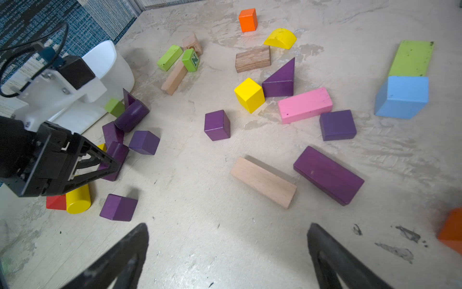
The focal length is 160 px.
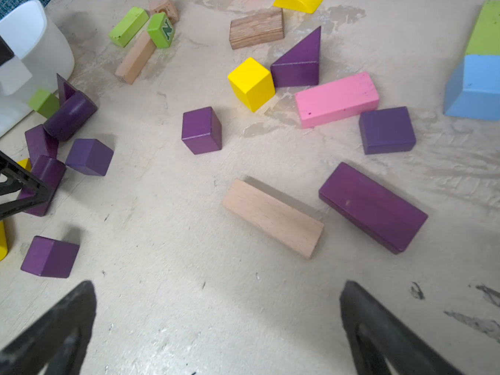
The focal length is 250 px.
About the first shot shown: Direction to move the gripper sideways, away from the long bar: left.
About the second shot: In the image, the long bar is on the right.
